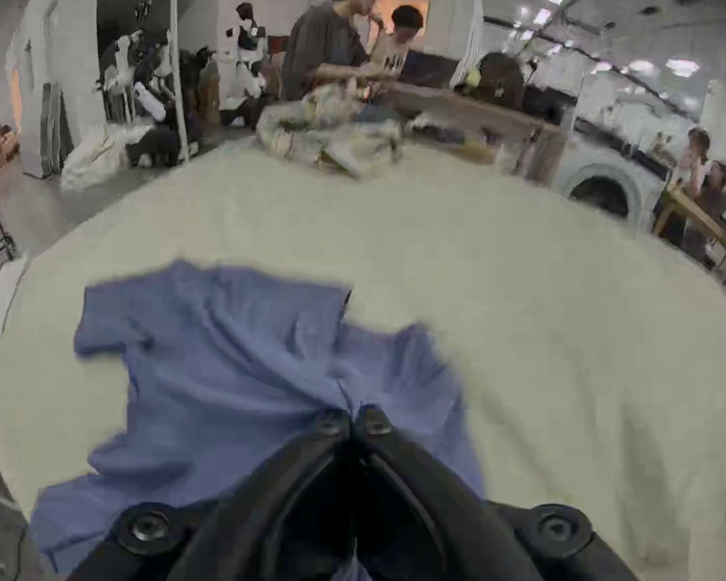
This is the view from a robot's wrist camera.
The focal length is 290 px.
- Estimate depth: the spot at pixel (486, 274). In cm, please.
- 38.7 cm
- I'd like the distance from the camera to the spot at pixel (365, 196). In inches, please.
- 20.0 in
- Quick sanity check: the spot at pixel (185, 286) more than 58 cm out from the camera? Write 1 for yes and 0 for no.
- 0
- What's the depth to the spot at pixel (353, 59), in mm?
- 1192 mm
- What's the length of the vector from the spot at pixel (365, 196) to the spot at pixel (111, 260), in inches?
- 16.9 in
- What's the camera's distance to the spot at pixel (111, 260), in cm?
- 30.6 cm
